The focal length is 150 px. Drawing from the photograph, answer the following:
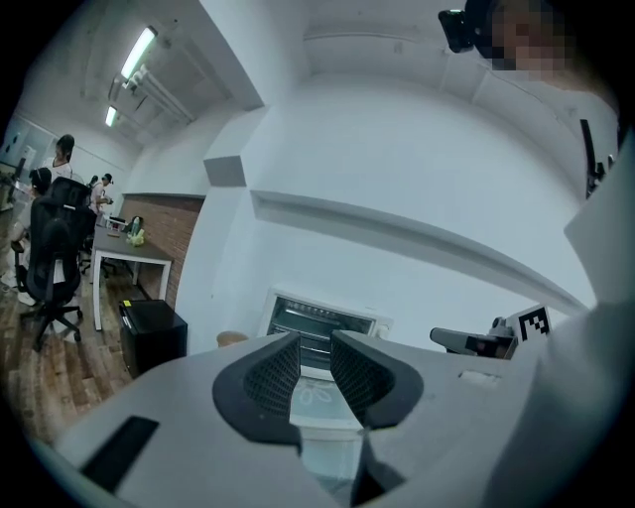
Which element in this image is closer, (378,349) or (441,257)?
(378,349)

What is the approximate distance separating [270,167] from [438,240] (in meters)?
1.175

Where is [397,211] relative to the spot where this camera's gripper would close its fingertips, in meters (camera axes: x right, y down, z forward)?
(0.402, -0.270, 0.589)

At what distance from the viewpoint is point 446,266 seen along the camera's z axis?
73.3cm

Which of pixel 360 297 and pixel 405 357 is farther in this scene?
pixel 360 297

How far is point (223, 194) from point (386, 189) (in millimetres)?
1052

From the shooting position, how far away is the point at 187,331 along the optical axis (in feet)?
2.576

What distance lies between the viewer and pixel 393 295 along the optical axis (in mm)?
776

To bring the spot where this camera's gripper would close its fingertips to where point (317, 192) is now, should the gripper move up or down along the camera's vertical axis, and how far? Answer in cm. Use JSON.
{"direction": "up", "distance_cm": 39.6}

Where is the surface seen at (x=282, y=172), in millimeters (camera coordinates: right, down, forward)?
(-223, -527, 880)

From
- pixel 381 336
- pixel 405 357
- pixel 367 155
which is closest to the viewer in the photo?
pixel 405 357

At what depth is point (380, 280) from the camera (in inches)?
31.69

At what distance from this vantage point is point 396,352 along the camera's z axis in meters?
0.066

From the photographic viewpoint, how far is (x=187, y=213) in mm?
1313

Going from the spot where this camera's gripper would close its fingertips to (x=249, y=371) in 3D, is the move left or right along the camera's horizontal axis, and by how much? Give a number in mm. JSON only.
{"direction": "left", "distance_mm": 38}

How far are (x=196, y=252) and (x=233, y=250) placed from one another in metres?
0.299

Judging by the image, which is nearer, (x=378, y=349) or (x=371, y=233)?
(x=378, y=349)

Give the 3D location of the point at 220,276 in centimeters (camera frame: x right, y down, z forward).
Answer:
(-61.1, 14.2, 85.5)

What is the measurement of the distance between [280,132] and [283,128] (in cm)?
4.8

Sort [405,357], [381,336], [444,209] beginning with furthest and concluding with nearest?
[444,209] > [381,336] > [405,357]

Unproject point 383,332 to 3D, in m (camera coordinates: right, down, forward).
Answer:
(0.215, 0.256, 0.432)

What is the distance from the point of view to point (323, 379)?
0.402 m

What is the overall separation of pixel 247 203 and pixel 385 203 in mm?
855

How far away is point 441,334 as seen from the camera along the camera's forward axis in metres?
0.174

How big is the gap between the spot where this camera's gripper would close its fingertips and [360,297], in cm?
76.3

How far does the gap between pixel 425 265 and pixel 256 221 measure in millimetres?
1141

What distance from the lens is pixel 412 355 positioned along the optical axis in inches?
2.38
